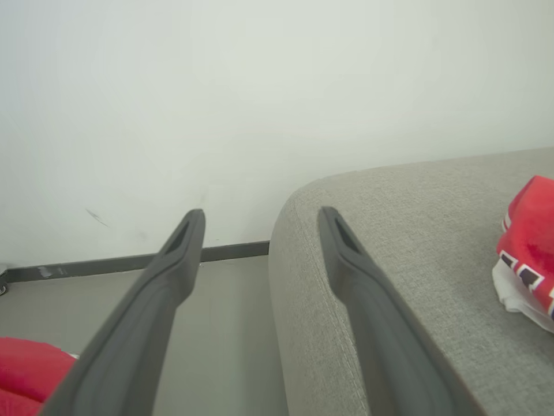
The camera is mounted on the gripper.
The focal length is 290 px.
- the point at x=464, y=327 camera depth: 20 centimeters.
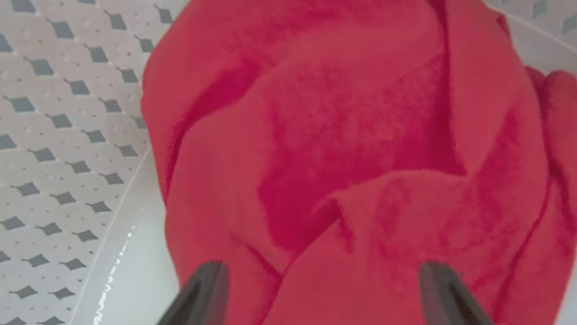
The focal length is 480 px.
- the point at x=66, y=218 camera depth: 19 centimeters.
